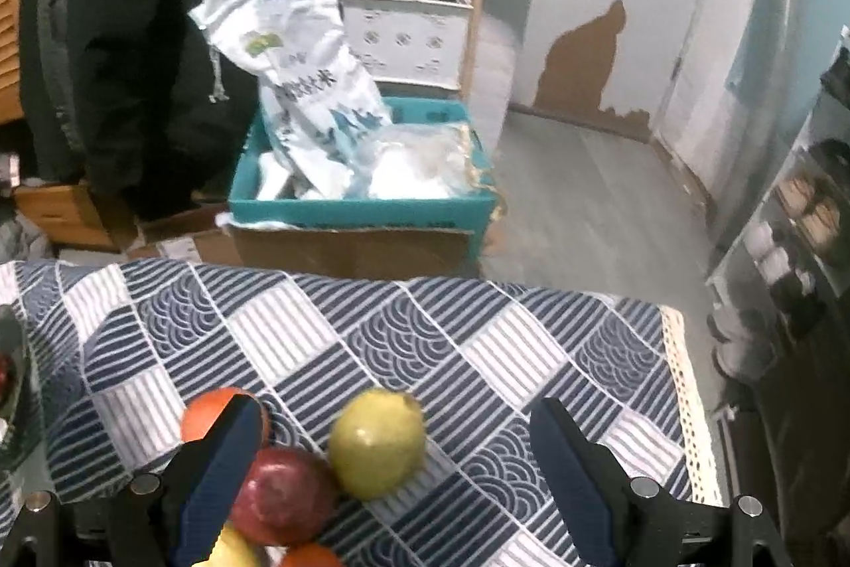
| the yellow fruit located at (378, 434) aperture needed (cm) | 7.0 |
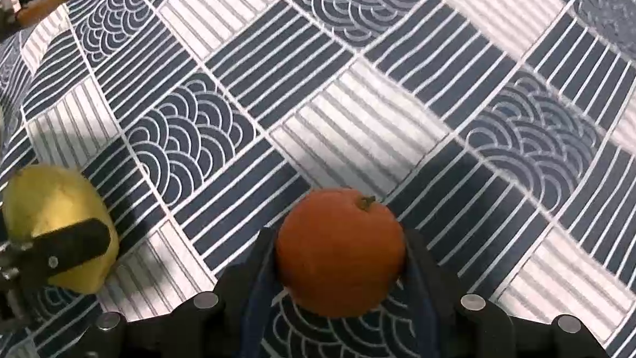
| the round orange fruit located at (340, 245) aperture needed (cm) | 4.1 |
